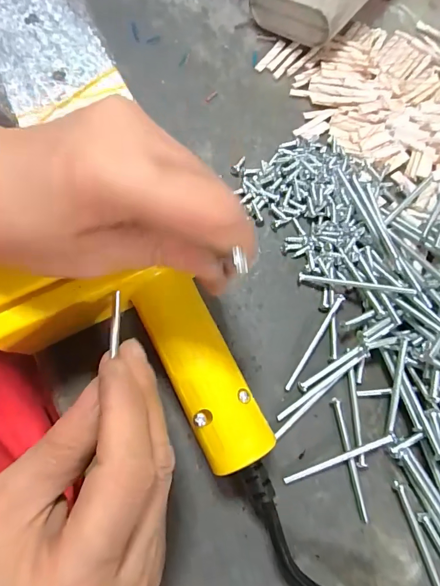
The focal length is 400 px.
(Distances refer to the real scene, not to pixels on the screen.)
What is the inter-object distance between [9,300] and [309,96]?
228mm

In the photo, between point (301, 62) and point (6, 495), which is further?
point (301, 62)

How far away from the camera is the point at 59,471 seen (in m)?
0.14

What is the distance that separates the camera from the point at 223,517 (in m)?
0.20

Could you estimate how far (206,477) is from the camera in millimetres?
209

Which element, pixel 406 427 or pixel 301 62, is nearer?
pixel 406 427

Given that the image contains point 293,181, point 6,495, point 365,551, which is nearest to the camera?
point 6,495

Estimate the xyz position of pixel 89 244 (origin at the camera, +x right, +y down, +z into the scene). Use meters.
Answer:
(-0.048, -0.018, 0.145)

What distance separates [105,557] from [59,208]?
0.367ft

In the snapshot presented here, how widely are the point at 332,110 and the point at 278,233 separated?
0.306 feet

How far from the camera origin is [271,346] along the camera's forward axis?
0.750 feet

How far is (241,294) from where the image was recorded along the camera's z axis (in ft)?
0.78

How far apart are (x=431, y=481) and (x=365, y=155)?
19.1 cm

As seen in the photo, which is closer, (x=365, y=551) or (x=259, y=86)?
(x=365, y=551)

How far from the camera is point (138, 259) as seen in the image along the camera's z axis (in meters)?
0.15

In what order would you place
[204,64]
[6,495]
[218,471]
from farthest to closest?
[204,64] → [218,471] → [6,495]

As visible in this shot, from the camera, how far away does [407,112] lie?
0.879 feet

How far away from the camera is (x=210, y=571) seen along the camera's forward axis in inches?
7.83

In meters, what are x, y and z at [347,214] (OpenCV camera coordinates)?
(0.075, -0.047, 0.245)

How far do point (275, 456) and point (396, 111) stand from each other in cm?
22.8

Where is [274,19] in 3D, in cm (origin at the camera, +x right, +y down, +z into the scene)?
(3.6, -18.6, 27.9)

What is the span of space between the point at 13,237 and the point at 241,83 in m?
0.20

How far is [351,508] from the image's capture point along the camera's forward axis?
8.30 inches
